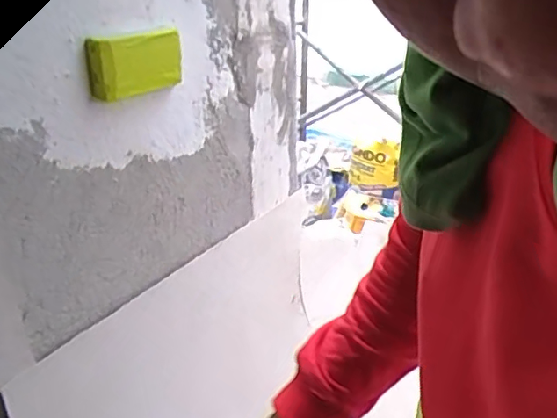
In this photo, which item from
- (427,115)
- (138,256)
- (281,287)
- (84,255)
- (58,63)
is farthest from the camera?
(281,287)

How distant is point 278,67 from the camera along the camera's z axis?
956 millimetres

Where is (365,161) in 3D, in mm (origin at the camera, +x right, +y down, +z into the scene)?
(388, -215, 2452)

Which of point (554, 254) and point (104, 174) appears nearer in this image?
point (554, 254)

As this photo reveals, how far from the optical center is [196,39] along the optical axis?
2.507 ft

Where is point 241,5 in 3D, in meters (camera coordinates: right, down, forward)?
(-0.057, -0.308, 0.829)

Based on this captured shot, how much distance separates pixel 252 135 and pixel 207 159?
11.1cm

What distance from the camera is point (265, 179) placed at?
1.01 m

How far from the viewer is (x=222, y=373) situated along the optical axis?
0.97m

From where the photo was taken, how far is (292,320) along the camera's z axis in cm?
107.9

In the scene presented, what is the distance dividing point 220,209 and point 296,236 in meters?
0.23

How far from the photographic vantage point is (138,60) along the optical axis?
26.17 inches

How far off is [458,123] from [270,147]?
2.538ft

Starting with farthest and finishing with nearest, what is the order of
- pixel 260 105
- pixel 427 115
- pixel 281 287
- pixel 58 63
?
1. pixel 281 287
2. pixel 260 105
3. pixel 58 63
4. pixel 427 115

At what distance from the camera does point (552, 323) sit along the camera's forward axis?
7.57 inches

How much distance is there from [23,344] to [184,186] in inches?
12.26

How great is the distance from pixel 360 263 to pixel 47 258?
0.72 metres

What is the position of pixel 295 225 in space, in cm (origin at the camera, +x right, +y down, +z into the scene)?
(3.5, 3.3, 111.4)

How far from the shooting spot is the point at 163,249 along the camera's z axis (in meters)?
0.85

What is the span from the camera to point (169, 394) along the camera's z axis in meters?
0.89

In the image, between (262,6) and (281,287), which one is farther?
(281,287)

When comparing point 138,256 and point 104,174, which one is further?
point 138,256

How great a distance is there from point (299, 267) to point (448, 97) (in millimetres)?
887
